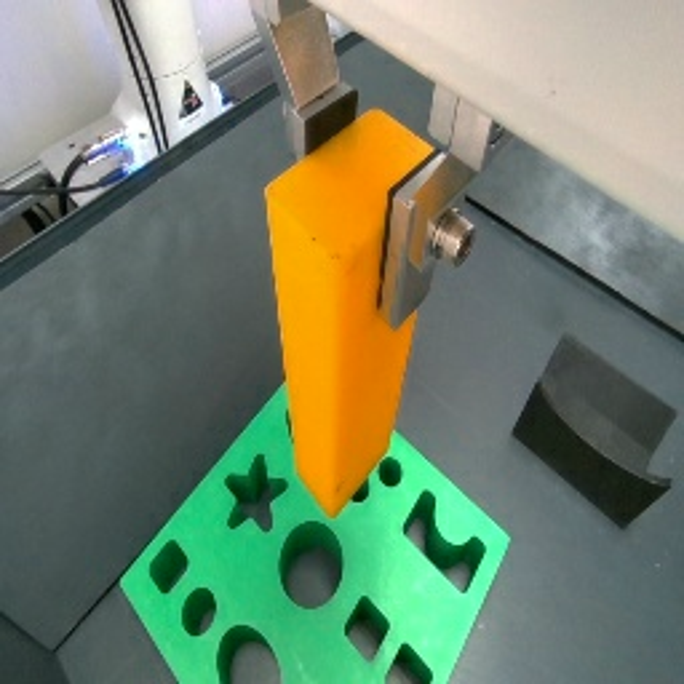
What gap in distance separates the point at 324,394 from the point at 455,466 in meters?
0.312

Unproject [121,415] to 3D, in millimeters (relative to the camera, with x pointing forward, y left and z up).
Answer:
(380, 194, -48)

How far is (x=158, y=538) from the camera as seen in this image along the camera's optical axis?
35.2 centimetres

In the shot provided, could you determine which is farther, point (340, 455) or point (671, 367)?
point (671, 367)

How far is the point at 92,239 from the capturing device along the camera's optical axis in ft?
1.199

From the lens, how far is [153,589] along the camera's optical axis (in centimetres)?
33.2

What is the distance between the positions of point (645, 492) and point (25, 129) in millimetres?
925

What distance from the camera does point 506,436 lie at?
44.9 cm

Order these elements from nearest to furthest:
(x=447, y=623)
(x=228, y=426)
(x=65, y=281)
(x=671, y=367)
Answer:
(x=447, y=623) → (x=65, y=281) → (x=228, y=426) → (x=671, y=367)

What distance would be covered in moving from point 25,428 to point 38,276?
94 mm

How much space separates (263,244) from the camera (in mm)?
456

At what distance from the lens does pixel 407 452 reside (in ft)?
1.267

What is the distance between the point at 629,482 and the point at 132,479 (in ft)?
1.473

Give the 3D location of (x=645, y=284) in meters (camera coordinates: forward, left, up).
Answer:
(0.517, -0.389, 0.057)

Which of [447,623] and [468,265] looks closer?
[447,623]

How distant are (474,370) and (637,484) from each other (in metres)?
0.177

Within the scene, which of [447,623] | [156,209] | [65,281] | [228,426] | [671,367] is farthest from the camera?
[671,367]

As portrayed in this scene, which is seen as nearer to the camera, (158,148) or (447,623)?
(447,623)

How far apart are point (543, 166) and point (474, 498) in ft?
1.218

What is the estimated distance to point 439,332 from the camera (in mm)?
518

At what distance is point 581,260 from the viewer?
55.2 cm

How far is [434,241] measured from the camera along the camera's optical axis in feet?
0.381

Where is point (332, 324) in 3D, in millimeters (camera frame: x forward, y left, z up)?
(136, 0, 5)
